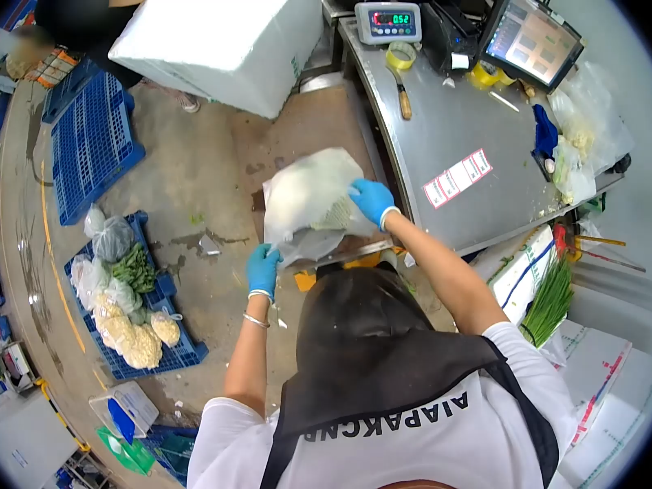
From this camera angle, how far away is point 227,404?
293 mm

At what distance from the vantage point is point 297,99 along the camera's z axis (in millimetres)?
800

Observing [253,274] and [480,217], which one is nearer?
[253,274]

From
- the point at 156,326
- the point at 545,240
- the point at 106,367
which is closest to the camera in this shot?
the point at 545,240

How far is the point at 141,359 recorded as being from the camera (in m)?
1.12

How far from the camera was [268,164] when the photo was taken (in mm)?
821

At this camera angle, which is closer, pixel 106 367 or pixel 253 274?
pixel 253 274

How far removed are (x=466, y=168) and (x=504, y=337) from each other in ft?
1.78

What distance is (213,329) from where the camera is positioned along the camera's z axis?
4.715 feet

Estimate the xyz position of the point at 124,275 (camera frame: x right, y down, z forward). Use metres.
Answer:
(-1.166, 0.187, 1.101)

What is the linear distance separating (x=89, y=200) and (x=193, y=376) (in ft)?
5.32

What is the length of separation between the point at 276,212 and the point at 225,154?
980 mm

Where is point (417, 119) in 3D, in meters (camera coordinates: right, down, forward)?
(0.261, -0.349, 0.612)

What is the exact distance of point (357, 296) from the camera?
0.62 m

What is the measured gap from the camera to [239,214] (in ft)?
4.57

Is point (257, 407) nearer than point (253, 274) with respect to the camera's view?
Yes

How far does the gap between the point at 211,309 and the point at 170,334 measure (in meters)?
0.33

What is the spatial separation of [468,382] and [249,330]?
381 mm

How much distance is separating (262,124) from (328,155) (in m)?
0.32

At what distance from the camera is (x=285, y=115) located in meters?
0.80

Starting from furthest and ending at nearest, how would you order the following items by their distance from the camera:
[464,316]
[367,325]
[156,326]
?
1. [156,326]
2. [367,325]
3. [464,316]

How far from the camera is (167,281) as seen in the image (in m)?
1.36

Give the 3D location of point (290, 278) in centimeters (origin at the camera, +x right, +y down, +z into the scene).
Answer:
(-21.0, 20.2, 145.7)
